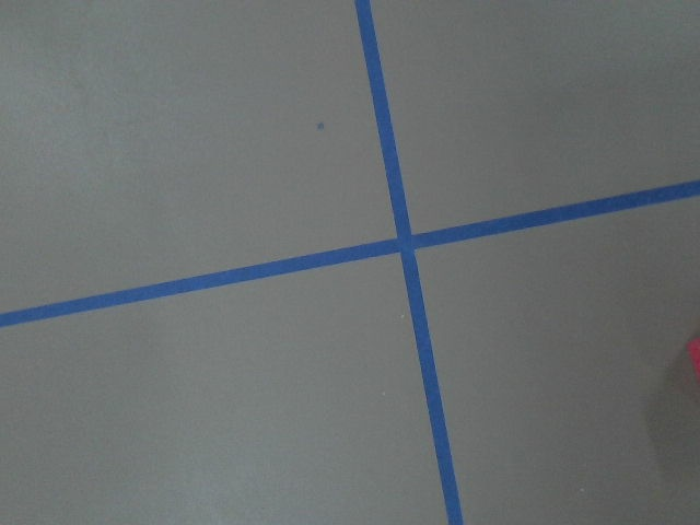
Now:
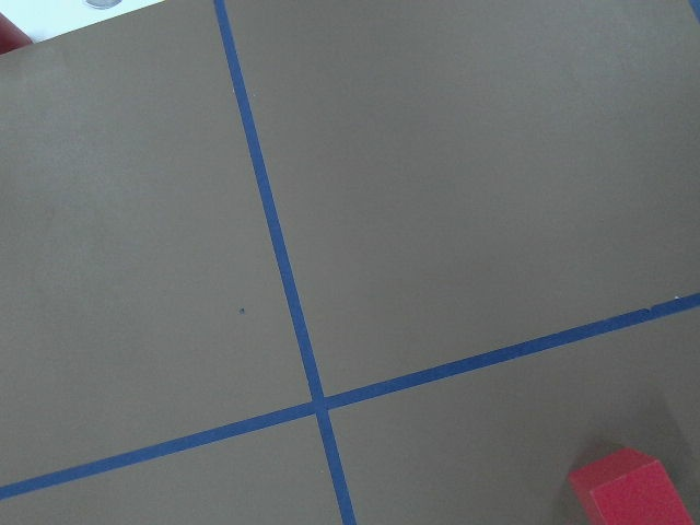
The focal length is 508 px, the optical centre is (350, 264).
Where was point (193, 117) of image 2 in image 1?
out of view
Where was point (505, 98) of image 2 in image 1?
out of view
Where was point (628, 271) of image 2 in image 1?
out of view
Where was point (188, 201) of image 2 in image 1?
[246, 72]
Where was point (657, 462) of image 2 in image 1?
out of view
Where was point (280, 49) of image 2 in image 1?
out of view
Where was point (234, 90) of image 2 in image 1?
out of view
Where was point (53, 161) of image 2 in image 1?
[96, 19]
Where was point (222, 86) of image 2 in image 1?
out of view
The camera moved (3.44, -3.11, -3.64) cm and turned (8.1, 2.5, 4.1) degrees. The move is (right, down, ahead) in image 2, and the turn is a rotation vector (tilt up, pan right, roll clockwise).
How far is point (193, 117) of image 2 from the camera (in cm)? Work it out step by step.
Same point in image 1: out of view, so can't triangulate
Estimated depth ≈ 46.3 cm
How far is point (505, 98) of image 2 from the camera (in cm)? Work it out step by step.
Same point in image 1: out of view, so can't triangulate
Estimated depth ≈ 43.8 cm
